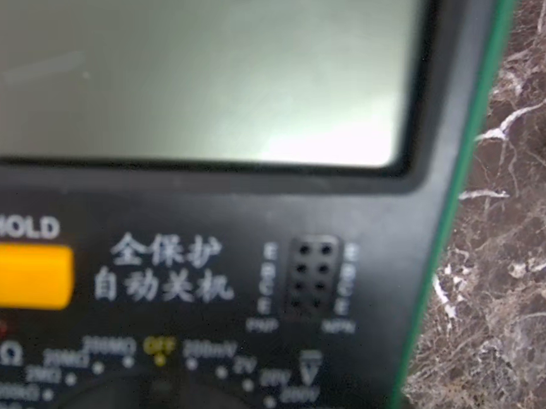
Question: Determine the additional camera distance of the point at (534,69) over the green-edged multimeter @ (167,3). Answer in a sentence.
Answer: It's 0.365 m deeper.

Question: the depth at the point at (493,408)? Tell me briefly.
Answer: About 0.411 m.

Question: Is the separation between the point at (526,388) and the camera under 0.2 m?
Answer: No

Question: distance from camera to the point at (525,262)? Tell me briefly.
Answer: 0.415 m.

